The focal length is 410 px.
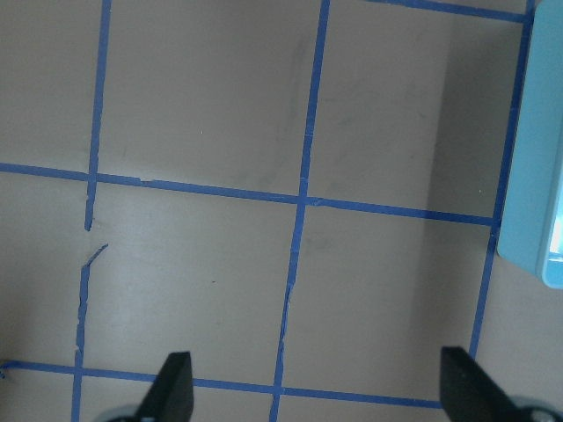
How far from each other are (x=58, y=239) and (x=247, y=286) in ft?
0.756

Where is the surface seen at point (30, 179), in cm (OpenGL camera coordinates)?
(-29.4, 3.6, -47.5)

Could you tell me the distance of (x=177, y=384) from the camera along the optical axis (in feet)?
0.414

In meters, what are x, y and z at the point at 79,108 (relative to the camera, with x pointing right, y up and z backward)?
(-0.233, 0.117, -0.467)

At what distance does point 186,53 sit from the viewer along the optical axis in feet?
1.524

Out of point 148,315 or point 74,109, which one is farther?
point 148,315

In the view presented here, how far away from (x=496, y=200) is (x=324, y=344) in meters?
0.273

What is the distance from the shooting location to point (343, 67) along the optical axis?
471 mm

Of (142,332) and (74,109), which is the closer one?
(74,109)

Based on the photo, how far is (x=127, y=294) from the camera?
1.620 feet

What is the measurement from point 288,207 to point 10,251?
1.095 feet

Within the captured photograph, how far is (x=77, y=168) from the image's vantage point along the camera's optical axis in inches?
18.69

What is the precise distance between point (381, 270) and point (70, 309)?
379mm

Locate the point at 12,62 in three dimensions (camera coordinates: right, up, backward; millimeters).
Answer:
(-306, 168, -459)

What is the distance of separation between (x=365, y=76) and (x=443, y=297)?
28.4 cm

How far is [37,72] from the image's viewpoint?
1.513 feet

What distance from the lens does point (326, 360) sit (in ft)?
1.675

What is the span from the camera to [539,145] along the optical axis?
434 mm

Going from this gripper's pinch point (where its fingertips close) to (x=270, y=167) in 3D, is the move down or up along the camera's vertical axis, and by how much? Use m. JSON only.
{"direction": "up", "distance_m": 0.109}

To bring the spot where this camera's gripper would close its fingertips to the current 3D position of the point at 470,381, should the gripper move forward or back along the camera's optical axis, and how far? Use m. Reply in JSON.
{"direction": "back", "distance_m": 0.039}

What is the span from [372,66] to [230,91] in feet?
0.544

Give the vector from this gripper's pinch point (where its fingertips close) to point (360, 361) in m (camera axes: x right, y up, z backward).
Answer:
(0.084, -0.131, -0.352)

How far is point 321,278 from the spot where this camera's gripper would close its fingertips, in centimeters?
34.1

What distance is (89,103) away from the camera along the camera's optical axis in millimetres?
467
